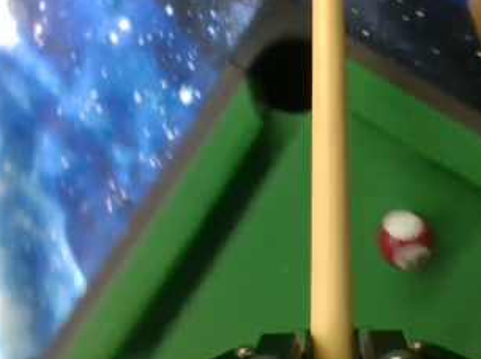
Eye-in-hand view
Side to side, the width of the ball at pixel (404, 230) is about 0.022 m.
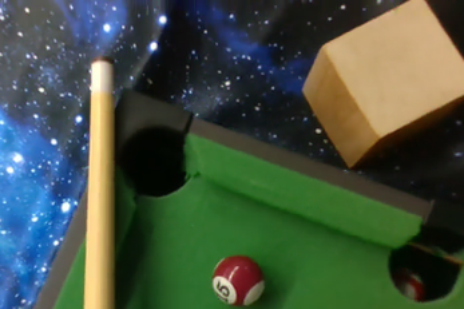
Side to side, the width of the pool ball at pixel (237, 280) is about 0.025 m.
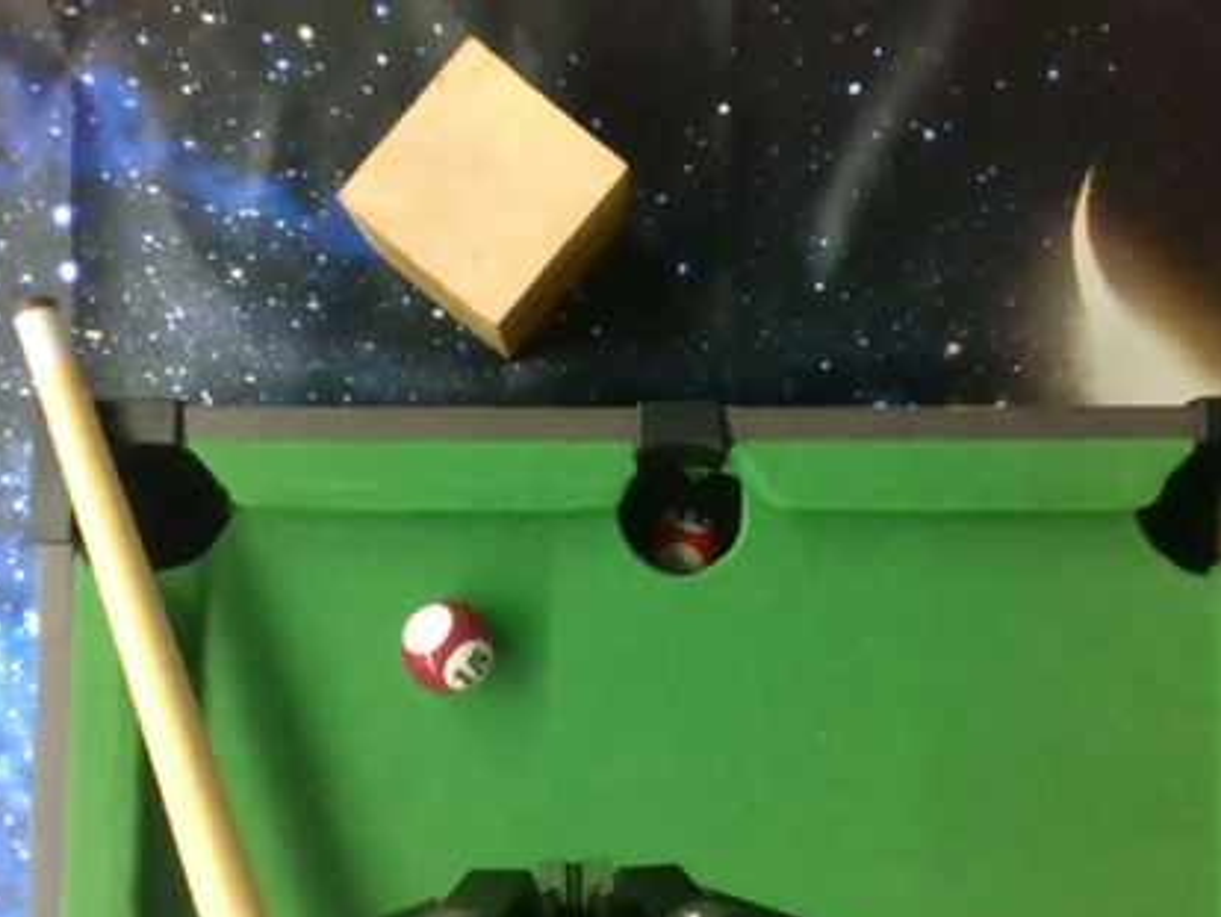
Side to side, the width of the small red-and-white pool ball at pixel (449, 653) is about 0.024 m.
